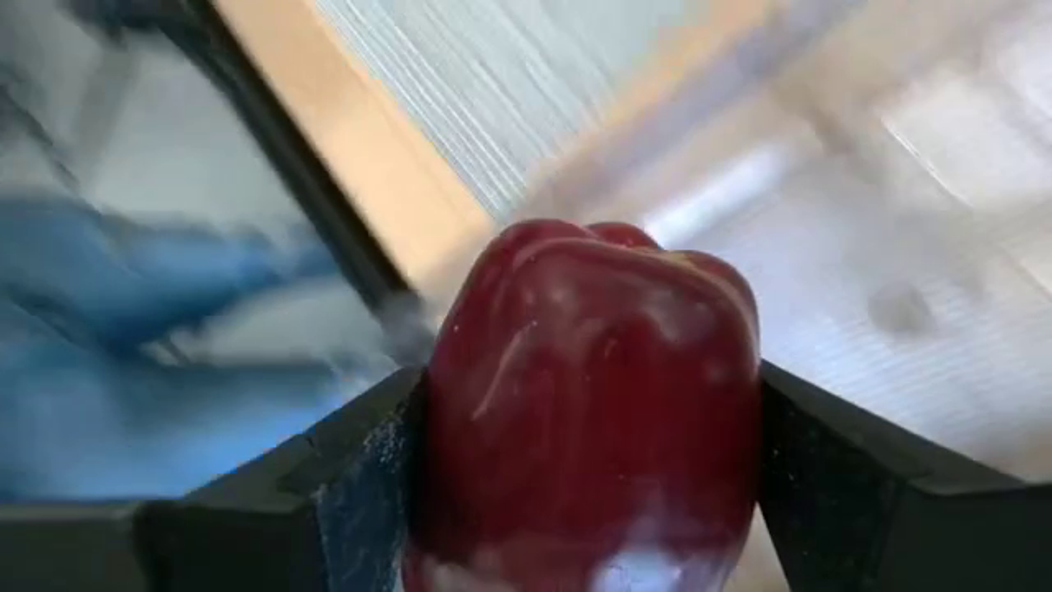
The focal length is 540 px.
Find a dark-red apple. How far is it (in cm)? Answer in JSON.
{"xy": [587, 403], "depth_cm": 7.7}
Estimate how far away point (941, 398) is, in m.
0.169
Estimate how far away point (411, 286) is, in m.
0.266
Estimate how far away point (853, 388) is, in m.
0.181
